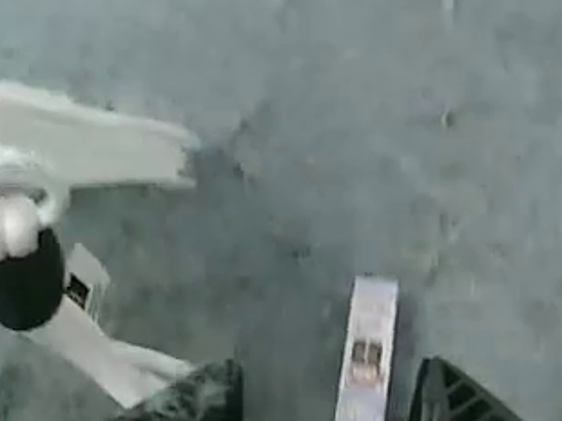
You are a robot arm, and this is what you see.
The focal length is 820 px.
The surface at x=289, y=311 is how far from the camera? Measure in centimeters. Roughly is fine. Estimated at 33 centimeters.
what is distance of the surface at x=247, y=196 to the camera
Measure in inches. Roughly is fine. 14 inches.
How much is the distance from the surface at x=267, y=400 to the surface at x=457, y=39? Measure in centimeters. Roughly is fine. Close to 21 centimeters.
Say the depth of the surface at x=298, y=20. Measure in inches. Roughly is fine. About 17 inches from the camera.
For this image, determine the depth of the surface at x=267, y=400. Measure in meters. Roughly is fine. 0.30 meters or so.
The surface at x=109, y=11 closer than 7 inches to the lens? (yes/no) no
